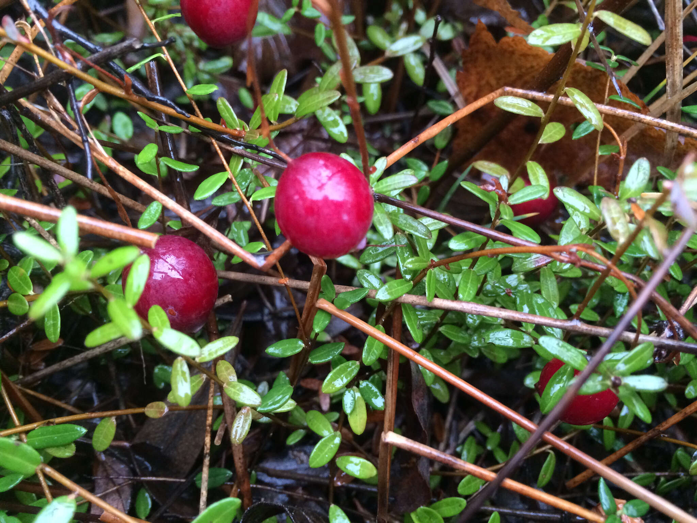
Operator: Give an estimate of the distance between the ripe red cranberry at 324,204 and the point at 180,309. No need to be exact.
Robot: approx. 4 cm
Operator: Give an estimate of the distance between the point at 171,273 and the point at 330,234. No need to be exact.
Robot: approx. 3 cm
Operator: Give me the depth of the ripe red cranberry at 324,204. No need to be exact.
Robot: approx. 10 cm
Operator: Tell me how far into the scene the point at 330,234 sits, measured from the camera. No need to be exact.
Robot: approx. 10 cm
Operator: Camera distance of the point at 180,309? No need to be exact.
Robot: approx. 12 cm
